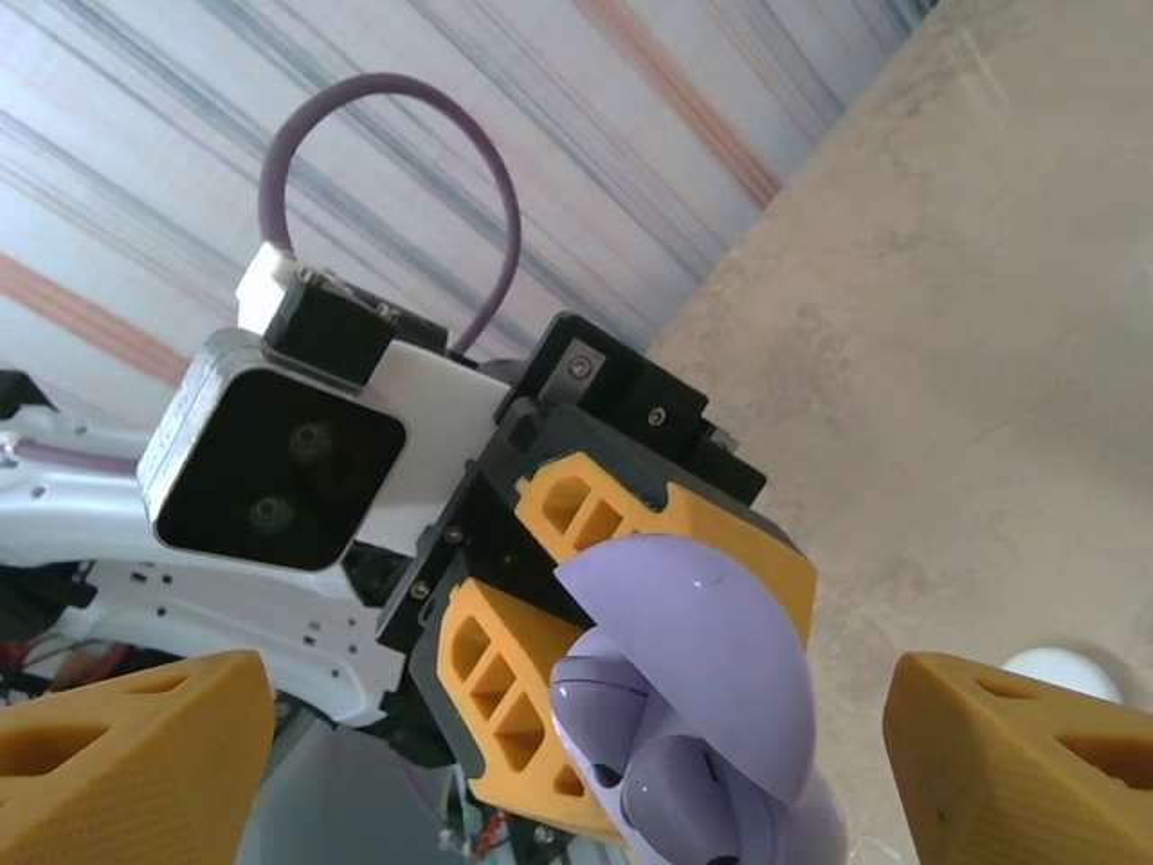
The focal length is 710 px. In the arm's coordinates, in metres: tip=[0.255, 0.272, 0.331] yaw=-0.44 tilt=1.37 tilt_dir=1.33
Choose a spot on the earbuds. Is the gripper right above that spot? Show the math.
Earbuds: at (622, 694)
Going straight down, the gripper lands at: (606, 707)
Error right in the picture ≈ 0.001 m
Error up in the picture ≈ 0.002 m
Picture right, in the arm's axes = (cos(yaw), sin(yaw)) = (cos(-0.44), sin(-0.44)) = (0.905, -0.426)
Picture up, in the arm's axes = (-sin(yaw), cos(yaw)) = (0.426, 0.905)
Move = error right × picture right + error up × picture up = 0.001 × (0.905, -0.426) + 0.002 × (0.426, 0.905) = (0.002, 0.001) m
Target = tip + move = (0.255, 0.272) + (0.002, 0.001) = (0.257, 0.273) m
Distance to move = √(0.002² + 0.001²) = 0.002 m
Lined up (within 0.02 m)? 0.002 < 0.02, so yes
